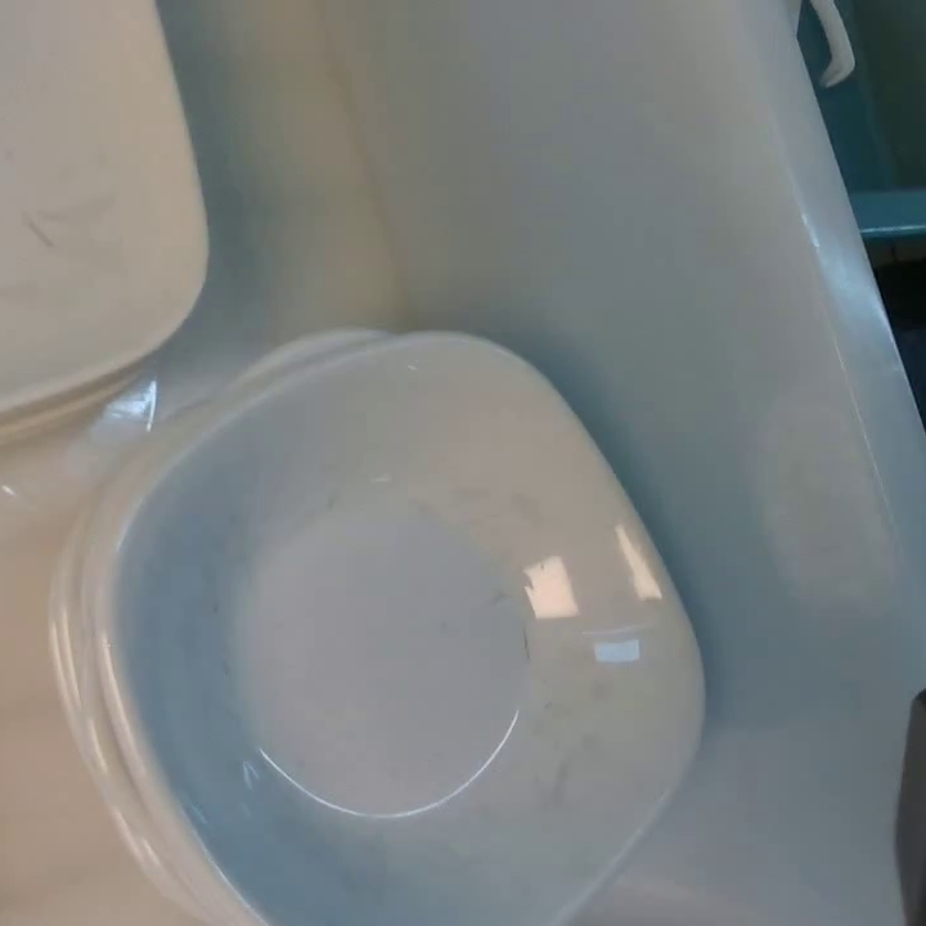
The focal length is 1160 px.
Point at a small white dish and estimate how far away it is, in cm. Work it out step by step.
Pixel: (389, 657)
Edges: (108, 799), (641, 524)
Size in pixels = sqrt((641 - 108)**2 + (799 - 524)**2) = 600 px
True size ~ 13.0 cm
Depth = focal length * true size / size in pixels = 1160 * 13.0 / 600 = 25.1 cm
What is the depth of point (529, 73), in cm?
29.1
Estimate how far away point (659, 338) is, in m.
0.28
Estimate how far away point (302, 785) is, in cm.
24.8
